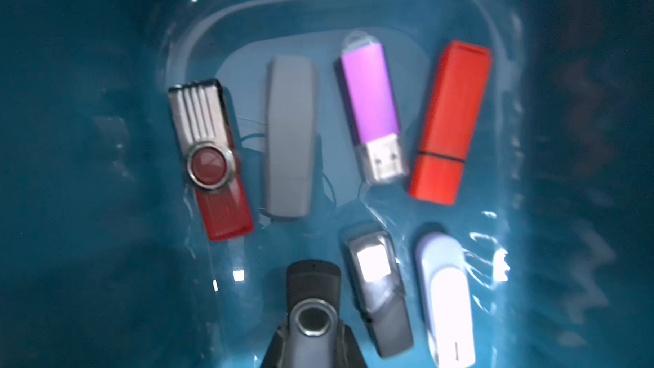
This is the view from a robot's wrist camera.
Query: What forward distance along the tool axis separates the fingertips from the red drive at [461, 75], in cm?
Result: 3.4 cm.
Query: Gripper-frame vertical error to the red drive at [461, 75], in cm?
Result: Up: 8.7 cm.
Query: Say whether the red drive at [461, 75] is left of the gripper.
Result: No.
